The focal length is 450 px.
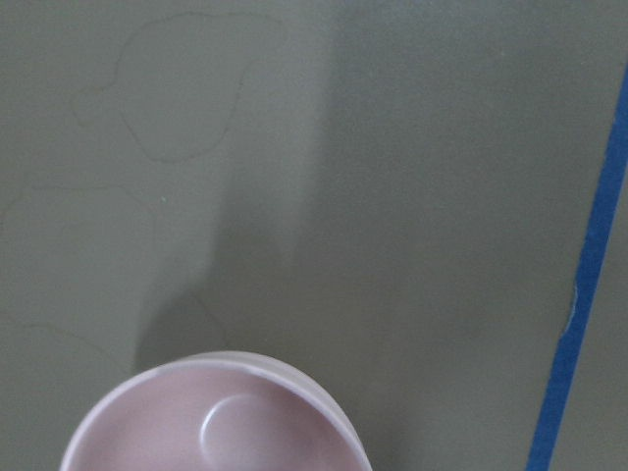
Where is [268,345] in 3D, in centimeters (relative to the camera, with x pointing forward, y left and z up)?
(22.5, 2.3, -5.6)

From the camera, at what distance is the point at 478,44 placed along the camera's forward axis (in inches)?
8.06

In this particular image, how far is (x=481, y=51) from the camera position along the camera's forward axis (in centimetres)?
20.5

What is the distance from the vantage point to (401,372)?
0.716 ft

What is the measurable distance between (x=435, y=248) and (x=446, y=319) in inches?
1.34

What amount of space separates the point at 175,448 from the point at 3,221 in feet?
0.480

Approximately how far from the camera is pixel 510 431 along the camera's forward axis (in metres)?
0.215

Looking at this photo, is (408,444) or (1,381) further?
(1,381)

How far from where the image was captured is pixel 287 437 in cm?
22.0

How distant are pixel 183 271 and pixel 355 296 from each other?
0.086 meters

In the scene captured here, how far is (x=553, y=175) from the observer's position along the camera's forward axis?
0.673ft

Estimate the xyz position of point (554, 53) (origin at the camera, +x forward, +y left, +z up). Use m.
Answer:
(0.201, -0.107, 0.081)

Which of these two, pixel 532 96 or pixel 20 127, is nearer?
pixel 532 96

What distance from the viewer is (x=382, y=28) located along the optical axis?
0.209 meters

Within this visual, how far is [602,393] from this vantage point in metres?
0.210

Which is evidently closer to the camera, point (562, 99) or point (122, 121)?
point (562, 99)

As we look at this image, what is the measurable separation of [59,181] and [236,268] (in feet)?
0.333

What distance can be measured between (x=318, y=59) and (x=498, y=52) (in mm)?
82

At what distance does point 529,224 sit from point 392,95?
8.6cm

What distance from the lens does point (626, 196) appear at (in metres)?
0.202

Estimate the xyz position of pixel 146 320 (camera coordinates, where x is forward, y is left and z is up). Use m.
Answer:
(0.230, 0.085, -0.044)
